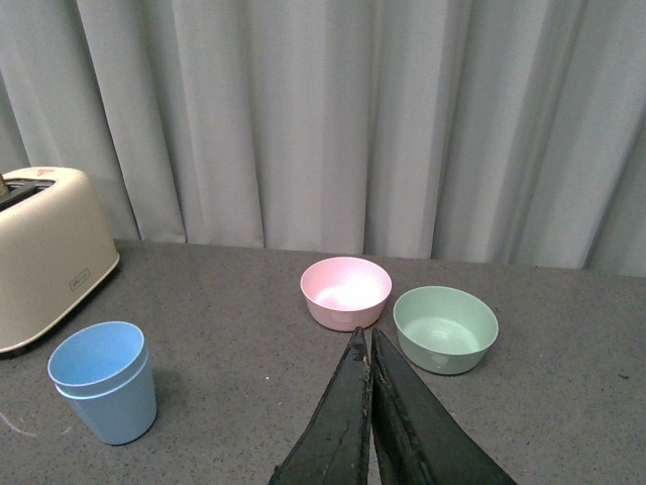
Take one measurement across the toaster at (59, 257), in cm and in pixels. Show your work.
Physical size ≈ 21.2 cm
Edge pixels: (59, 168), (59, 321)
Size in the image = 321 - 168 = 153 px
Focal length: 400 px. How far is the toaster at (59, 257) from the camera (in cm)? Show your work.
Depth = focal length * physical size / size in the image = 400 * 21.2 / 153 = 55.4 cm
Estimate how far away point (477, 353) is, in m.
0.423
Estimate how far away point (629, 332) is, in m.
0.513
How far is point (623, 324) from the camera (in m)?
0.526
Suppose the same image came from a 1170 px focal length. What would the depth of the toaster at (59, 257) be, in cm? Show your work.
Depth = focal length * physical size / size in the image = 1170 * 21.2 / 153 = 162.1 cm
